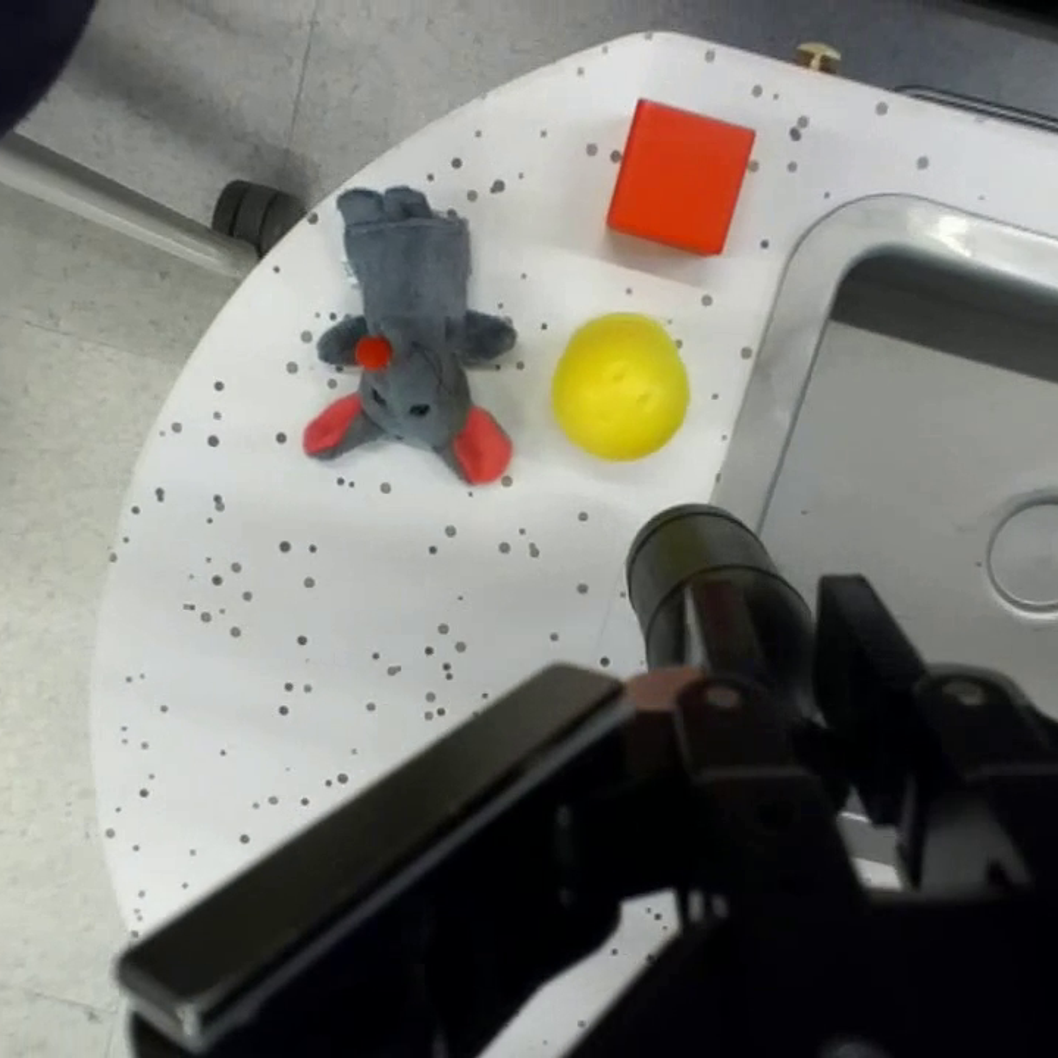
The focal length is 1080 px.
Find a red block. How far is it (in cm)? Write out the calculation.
Pixel: (682, 178)
Edge pixels: (661, 244), (698, 113)
Apparent size = sqrt((698 - 661)**2 + (244 - 113)**2) = 136 px
True size ~ 3.1 cm
Depth = focal length * true size / apparent size = 1080 * 3.1 / 136 = 24.6 cm
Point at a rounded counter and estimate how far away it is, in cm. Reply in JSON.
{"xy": [306, 634], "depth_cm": 30.6}
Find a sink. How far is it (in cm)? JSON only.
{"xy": [1039, 247], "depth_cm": 27.9}
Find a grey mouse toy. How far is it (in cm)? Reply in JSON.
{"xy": [413, 335], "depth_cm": 25.0}
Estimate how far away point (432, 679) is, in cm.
31.0
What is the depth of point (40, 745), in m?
0.897
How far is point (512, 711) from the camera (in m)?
0.120
